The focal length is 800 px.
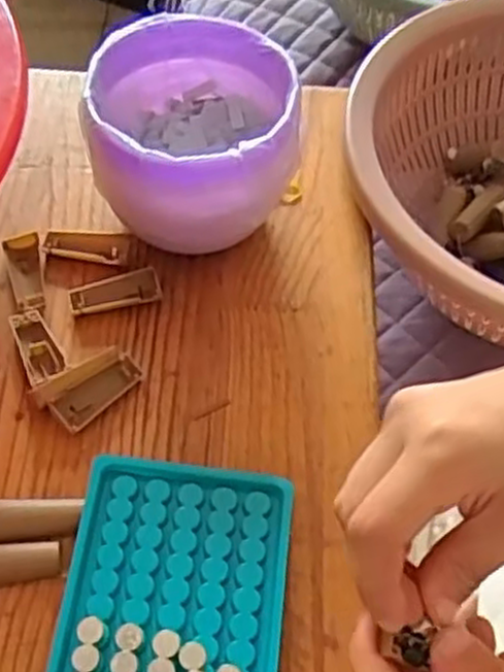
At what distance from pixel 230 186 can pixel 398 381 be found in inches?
8.43

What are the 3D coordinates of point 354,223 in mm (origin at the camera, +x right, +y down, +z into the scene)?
(60, -66, 487)

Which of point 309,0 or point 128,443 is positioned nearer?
point 128,443

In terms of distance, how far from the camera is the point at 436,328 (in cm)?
56.6

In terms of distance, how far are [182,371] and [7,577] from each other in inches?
5.37

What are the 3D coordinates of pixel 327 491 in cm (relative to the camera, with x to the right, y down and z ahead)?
(3.7, 7.6, 39.1)

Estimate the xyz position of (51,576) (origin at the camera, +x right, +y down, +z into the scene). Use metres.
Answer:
(-0.091, 0.109, 0.355)

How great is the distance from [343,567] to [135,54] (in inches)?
11.39

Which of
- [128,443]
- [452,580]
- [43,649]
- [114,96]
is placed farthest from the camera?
[114,96]

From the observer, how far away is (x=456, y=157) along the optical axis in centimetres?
59.6

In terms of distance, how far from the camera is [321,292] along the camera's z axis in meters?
0.46

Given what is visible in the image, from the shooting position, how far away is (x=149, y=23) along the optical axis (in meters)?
0.44

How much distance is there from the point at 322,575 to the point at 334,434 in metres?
0.07

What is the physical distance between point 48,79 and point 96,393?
244 millimetres

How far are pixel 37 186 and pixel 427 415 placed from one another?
1.046 ft

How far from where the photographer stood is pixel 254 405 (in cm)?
41.3

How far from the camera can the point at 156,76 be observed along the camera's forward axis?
463mm

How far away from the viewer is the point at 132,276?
17.63 inches

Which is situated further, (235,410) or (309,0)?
(309,0)

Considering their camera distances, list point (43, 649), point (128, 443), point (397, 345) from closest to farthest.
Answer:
1. point (43, 649)
2. point (128, 443)
3. point (397, 345)

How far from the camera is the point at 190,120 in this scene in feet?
1.54

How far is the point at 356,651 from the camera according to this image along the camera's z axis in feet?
0.89
